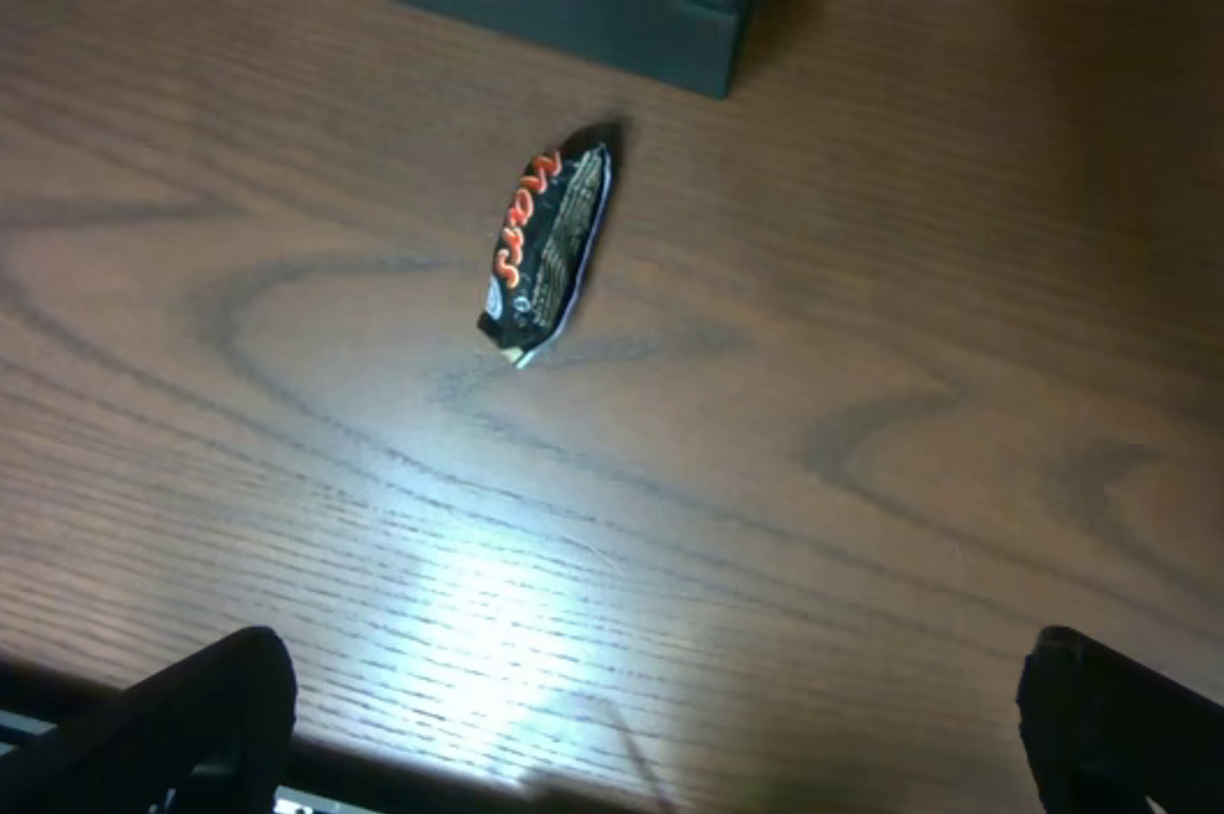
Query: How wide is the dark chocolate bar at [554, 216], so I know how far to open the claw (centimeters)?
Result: It's about 3.3 cm across.
